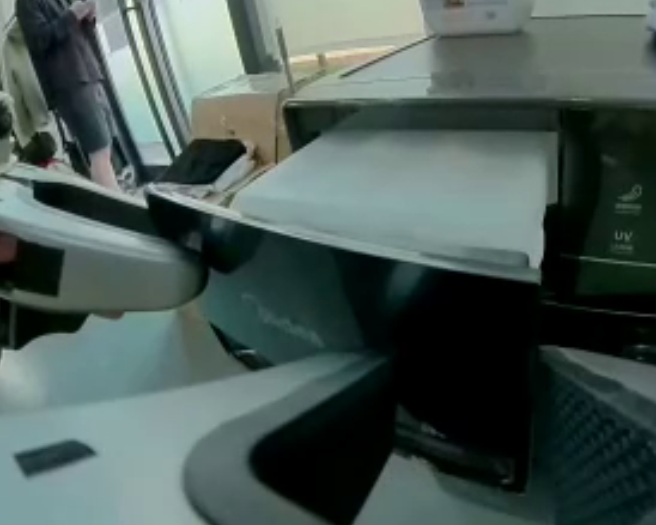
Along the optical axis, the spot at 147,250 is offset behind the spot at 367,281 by 2.9 centimeters.
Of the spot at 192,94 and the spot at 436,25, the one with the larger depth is the spot at 192,94.
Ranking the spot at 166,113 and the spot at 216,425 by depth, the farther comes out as the spot at 166,113.
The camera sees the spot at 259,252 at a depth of 15.0 centimeters.
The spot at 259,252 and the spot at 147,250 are 4.3 centimeters apart.
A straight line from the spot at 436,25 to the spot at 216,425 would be 46.0 centimeters long.
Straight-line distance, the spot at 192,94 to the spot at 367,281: 228.2 centimeters.
